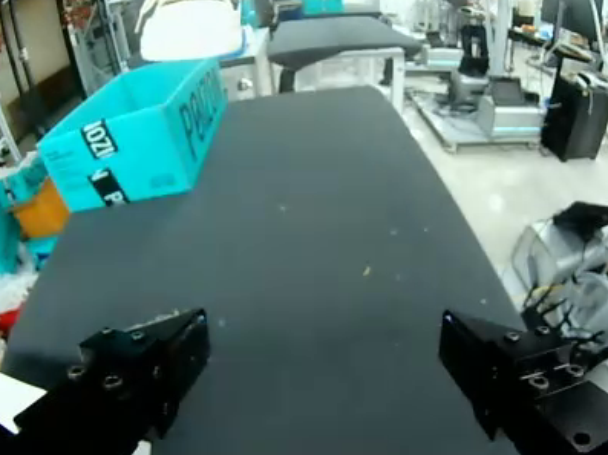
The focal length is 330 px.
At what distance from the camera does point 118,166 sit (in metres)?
0.469

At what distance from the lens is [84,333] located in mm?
332

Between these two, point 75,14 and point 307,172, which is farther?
point 75,14

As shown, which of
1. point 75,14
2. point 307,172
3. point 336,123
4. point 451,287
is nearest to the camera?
point 451,287

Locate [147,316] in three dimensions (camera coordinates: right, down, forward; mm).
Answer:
(-188, 109, 349)

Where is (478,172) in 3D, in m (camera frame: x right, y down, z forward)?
(0.992, -0.302, 1.638)

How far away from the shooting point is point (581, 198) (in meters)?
1.360

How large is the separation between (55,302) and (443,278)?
0.532 meters

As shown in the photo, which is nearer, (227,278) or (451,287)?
(451,287)

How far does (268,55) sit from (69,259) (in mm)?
1196

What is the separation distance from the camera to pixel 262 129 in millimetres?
665

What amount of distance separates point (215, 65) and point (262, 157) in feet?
1.031

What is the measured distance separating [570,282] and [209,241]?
40.58 inches

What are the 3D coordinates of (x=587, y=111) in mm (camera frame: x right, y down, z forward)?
(1777, -698, 1353)

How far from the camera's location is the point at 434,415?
236 millimetres

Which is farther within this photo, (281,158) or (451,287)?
(281,158)

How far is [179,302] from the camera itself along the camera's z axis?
14.21 inches

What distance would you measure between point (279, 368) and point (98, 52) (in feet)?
12.544

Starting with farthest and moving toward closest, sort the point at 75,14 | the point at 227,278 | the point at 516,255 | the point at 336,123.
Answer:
the point at 75,14
the point at 516,255
the point at 336,123
the point at 227,278

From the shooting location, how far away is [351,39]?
135.4cm

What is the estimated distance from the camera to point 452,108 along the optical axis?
6.827ft

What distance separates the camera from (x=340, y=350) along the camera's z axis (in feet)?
0.982

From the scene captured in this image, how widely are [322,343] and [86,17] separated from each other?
153.41 inches
